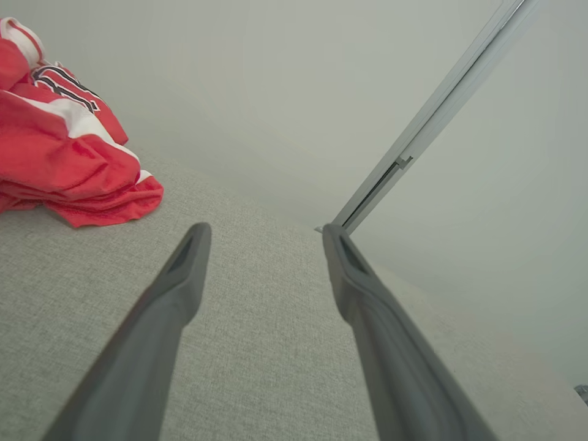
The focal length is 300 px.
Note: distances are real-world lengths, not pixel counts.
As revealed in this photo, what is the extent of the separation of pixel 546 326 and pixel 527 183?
517 millimetres

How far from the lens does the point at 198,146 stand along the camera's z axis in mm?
692

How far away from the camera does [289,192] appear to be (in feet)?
2.441

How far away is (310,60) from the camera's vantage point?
60.0cm

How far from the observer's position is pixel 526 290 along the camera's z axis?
0.869 metres

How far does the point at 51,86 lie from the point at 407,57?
59.9cm

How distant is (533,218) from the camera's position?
0.759 m

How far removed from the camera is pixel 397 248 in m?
0.816

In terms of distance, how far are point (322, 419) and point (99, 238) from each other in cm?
22.1

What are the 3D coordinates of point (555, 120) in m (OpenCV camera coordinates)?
(0.561, -0.215, 0.643)

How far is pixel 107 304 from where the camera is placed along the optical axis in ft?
0.651

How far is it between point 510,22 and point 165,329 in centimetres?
77.8

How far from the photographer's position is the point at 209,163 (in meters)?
0.711

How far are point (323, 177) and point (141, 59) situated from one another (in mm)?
477

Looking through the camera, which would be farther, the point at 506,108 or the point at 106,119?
the point at 506,108

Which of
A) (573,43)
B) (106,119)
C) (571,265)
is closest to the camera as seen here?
(106,119)

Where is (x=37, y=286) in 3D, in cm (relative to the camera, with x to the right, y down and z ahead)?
(-16.7, 4.4, 18.2)

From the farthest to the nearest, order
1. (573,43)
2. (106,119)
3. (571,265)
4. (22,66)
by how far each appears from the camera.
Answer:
(571,265) > (573,43) > (106,119) > (22,66)

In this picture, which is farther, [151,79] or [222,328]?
[151,79]

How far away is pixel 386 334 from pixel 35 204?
0.896 feet

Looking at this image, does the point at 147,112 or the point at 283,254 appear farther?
the point at 147,112

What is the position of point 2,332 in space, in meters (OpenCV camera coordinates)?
(-0.165, 0.064, 0.155)

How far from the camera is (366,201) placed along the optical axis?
0.761 m
